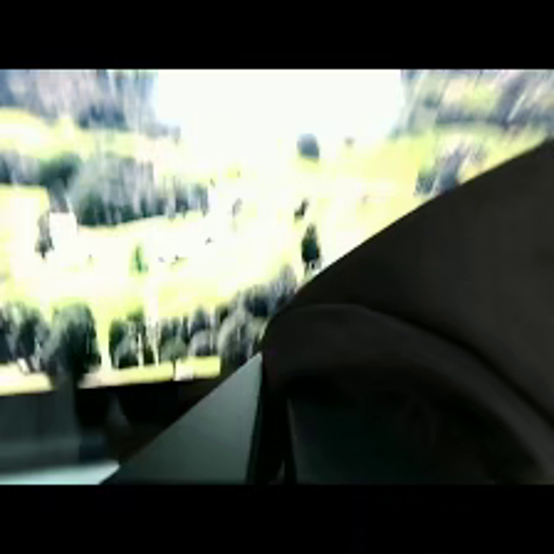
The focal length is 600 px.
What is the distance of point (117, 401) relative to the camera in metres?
0.436

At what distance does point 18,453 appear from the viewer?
16.48 inches

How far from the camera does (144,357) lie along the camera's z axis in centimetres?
44.1

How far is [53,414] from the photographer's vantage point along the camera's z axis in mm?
424

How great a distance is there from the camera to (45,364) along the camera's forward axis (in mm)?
423
